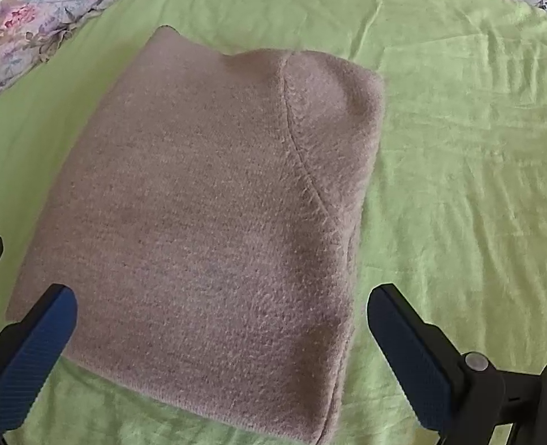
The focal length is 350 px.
| the spot at pixel x=76, y=134 range from camera | 326 millimetres |
| the spot at pixel x=7, y=256 distance from lens | 257 millimetres |
| distance camera to the green sheet at x=507, y=165 | 258 millimetres |
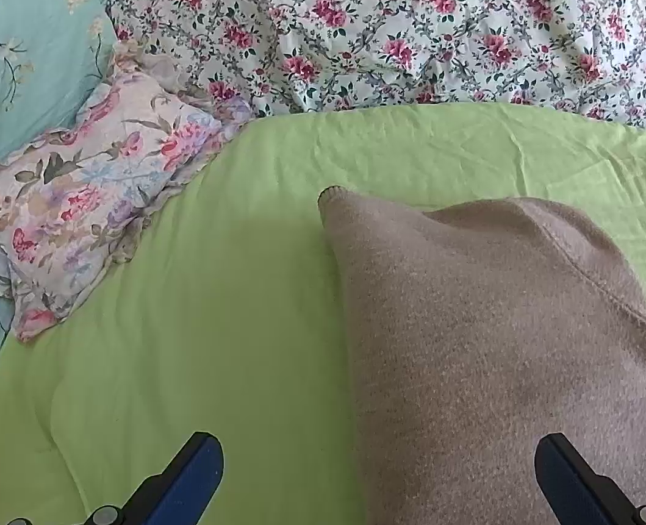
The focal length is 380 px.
| the green sheet at x=204, y=344 range from camera | 302 millimetres |
| the spot at pixel x=135, y=443 distance from lens | 242 millimetres |
| distance camera to the spot at pixel x=377, y=185 | 414 millimetres |
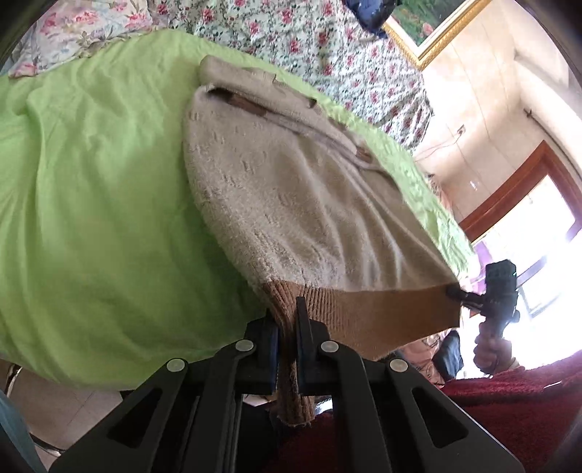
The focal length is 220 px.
| the small beige knit sweater at x=291, y=197 range from camera | 239 millimetres |
| the spot at pixel x=454, y=335 distance from lens | 1008 millimetres |
| distance camera to the spot at pixel x=336, y=249 | 228 millimetres |
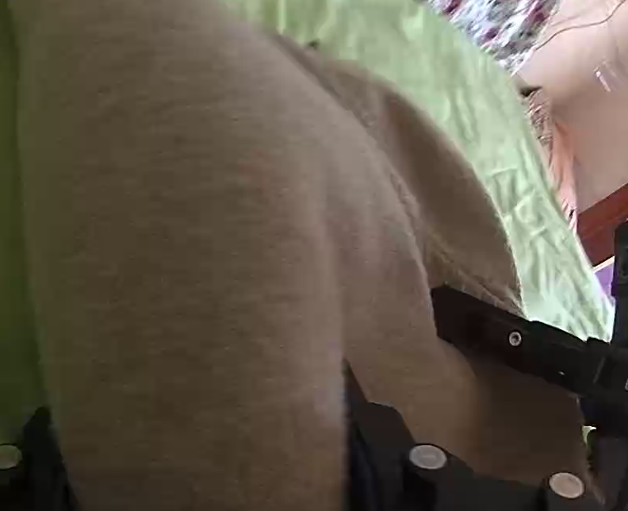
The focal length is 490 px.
| the spot at pixel x=231, y=355 range from camera | 82 millimetres |
| the spot at pixel x=105, y=169 distance from lens | 86 millimetres |
| distance camera to the spot at pixel x=254, y=201 | 92 millimetres |
